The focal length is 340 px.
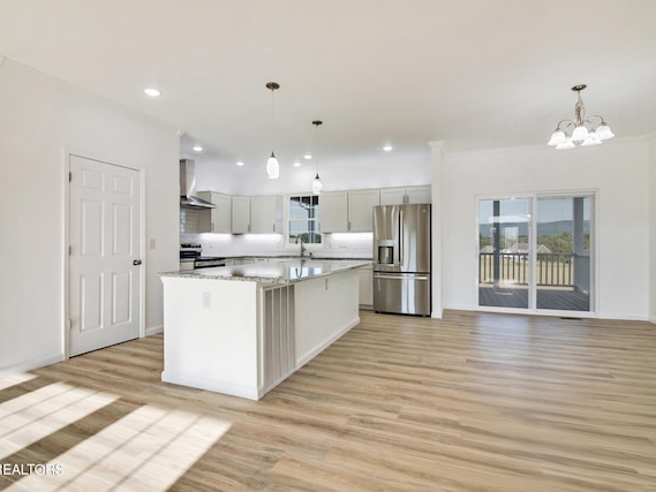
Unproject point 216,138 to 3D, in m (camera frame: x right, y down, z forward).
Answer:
(-1.69, -1.62, 5.22)

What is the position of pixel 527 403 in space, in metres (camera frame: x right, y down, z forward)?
(1.49, 1.18, 2.57)

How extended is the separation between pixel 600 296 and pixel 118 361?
668 centimetres

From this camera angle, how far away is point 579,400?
2626 mm

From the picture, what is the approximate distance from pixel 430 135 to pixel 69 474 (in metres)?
5.17

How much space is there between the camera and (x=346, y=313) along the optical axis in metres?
4.66

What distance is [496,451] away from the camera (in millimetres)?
1994

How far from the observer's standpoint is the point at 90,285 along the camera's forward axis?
146 inches

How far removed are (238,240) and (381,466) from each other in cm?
642

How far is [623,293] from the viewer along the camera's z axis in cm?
531

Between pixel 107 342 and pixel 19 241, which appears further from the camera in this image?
pixel 107 342

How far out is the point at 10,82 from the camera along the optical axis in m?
3.05

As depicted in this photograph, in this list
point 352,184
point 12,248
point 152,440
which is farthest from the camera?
point 352,184

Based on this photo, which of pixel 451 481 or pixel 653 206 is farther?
pixel 653 206

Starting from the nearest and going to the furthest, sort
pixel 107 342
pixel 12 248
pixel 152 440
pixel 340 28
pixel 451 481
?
pixel 451 481 < pixel 152 440 < pixel 340 28 < pixel 12 248 < pixel 107 342

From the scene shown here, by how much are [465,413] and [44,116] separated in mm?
4487

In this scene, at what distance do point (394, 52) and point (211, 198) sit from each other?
481 centimetres

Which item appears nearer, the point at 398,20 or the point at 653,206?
the point at 398,20

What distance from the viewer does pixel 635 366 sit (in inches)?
131

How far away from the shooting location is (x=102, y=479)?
1.75 metres

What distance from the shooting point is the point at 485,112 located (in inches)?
164

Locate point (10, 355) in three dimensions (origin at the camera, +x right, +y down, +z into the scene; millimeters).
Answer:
(-2813, 972, 3063)

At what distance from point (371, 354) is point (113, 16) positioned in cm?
365
